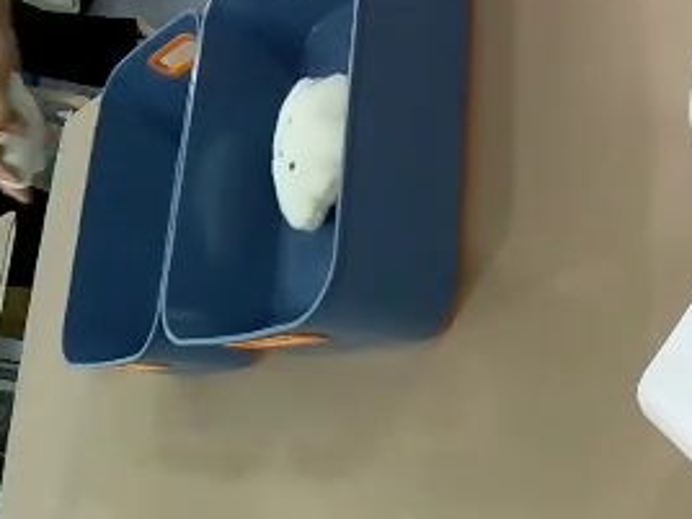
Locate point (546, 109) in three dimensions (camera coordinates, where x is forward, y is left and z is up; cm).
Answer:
(54.0, -11.9, 8.8)

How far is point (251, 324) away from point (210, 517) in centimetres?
21.0

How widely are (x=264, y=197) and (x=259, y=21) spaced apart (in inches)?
5.41

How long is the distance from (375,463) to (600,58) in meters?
0.29

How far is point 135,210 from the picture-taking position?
0.82 m

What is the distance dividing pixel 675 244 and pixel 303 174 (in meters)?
0.26

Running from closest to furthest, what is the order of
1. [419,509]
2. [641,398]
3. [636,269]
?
1. [641,398]
2. [636,269]
3. [419,509]

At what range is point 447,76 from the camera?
56.8 cm

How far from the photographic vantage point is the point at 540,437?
0.48m

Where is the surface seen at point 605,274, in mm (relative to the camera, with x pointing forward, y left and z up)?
(472, -135, -7)

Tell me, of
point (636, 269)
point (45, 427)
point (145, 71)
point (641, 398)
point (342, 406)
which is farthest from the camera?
point (45, 427)

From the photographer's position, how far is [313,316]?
49.2 centimetres

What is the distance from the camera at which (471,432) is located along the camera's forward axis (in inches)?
20.95

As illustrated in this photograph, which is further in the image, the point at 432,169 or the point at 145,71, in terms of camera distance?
the point at 145,71

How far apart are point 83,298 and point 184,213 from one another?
187 millimetres

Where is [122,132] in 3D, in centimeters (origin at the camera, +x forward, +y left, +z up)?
(81.8, 19.9, 11.5)

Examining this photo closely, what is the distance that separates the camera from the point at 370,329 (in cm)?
52.5

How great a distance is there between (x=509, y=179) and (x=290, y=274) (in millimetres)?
190

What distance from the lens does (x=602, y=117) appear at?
50.1 cm

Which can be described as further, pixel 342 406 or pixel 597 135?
pixel 342 406

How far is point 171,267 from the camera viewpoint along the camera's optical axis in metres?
0.63

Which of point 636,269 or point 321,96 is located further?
point 321,96

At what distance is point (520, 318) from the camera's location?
519mm
